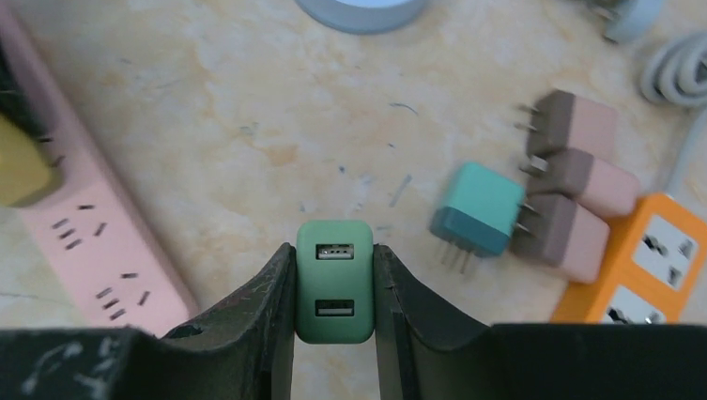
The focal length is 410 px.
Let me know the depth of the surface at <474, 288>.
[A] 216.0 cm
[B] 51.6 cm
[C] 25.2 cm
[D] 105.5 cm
C
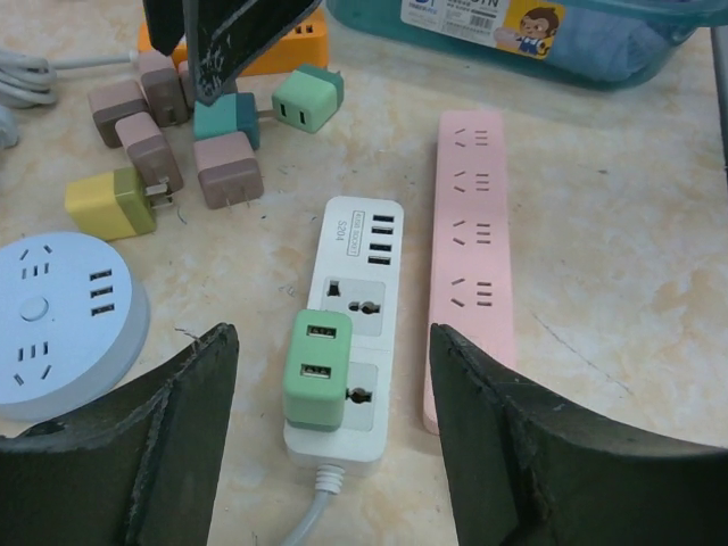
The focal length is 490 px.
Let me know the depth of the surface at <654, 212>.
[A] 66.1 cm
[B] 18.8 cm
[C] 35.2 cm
C
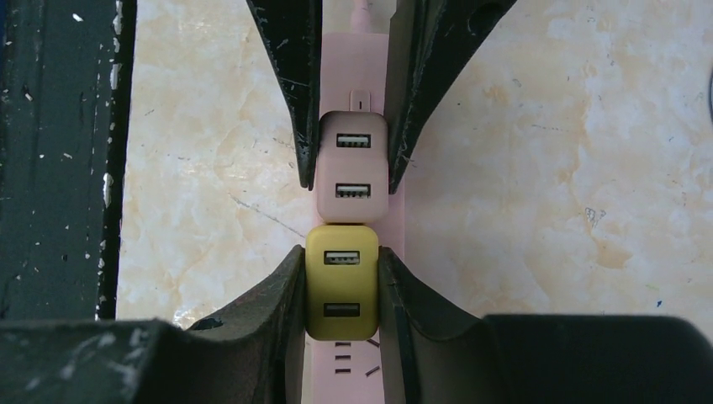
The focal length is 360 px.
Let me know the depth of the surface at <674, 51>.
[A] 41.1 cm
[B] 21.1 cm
B
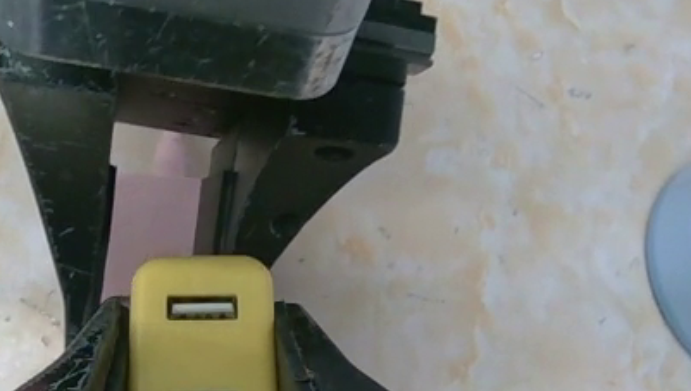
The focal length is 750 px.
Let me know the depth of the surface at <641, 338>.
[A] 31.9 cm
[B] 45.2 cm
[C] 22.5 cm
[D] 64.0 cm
A
